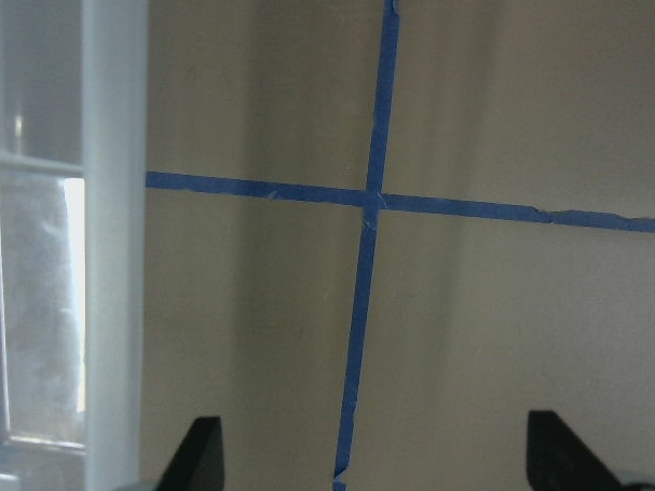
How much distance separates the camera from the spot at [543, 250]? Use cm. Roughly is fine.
32 cm
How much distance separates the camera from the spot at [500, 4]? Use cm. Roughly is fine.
28 cm
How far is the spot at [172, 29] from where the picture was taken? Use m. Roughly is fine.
0.29 m
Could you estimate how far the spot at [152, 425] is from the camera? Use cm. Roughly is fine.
35 cm
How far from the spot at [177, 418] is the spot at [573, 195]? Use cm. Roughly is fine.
30 cm
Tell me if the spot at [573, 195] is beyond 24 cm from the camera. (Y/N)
Y
